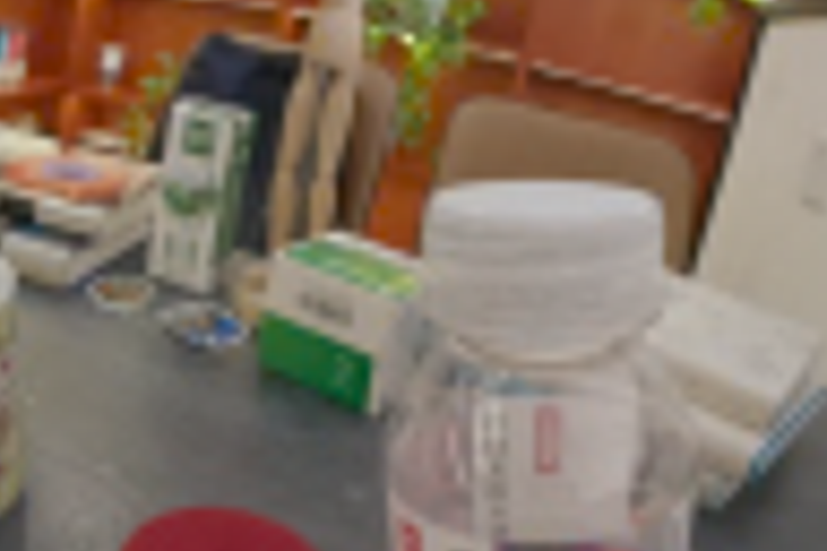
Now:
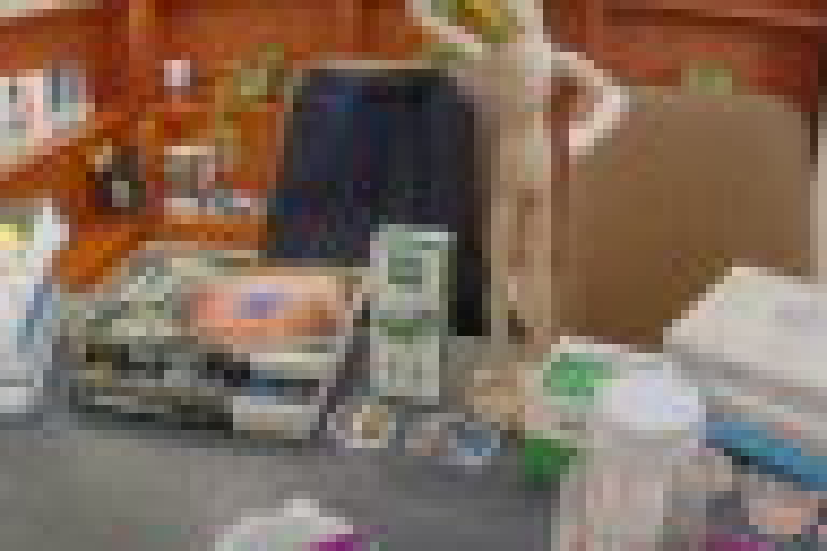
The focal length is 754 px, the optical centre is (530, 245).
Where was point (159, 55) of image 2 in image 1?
[99, 38]
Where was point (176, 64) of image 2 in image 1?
[113, 50]
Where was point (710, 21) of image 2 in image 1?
[636, 103]
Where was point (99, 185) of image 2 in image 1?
hidden
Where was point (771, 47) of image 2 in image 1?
[692, 139]
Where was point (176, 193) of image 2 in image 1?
hidden
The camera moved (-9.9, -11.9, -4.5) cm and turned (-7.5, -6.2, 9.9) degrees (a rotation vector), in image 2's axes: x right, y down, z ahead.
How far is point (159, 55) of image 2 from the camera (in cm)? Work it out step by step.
Match in image 1: (99, 38)
Lens distortion: too large to triangulate
Estimated depth ≈ 243.4 cm
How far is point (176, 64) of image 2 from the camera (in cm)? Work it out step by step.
Match in image 1: (113, 50)
Lens distortion: too large to triangulate
Estimated depth ≈ 243.1 cm
